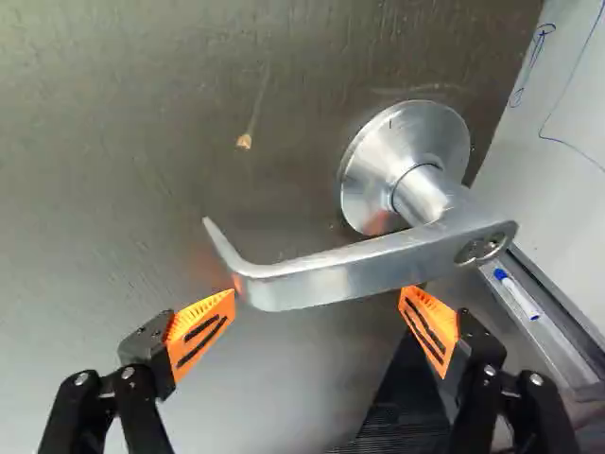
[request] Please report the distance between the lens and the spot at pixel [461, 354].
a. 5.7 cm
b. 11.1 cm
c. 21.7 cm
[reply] b
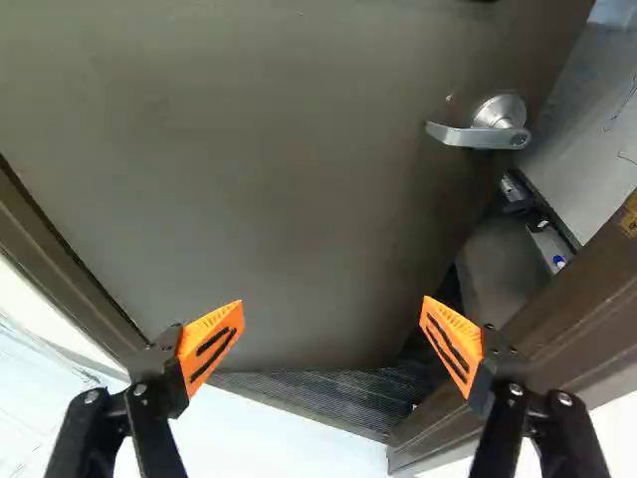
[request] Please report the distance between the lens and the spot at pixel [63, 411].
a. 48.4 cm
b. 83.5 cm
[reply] b
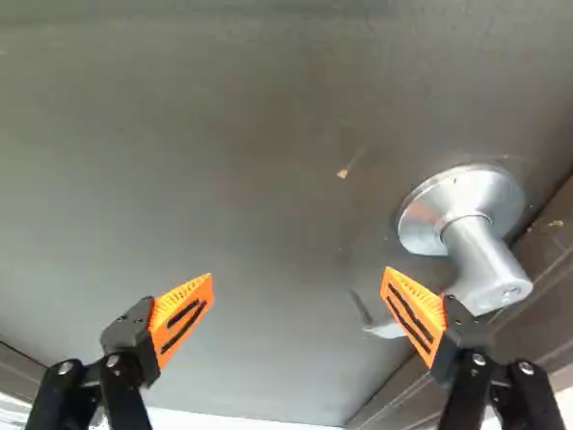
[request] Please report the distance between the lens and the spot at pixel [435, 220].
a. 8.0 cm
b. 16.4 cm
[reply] b
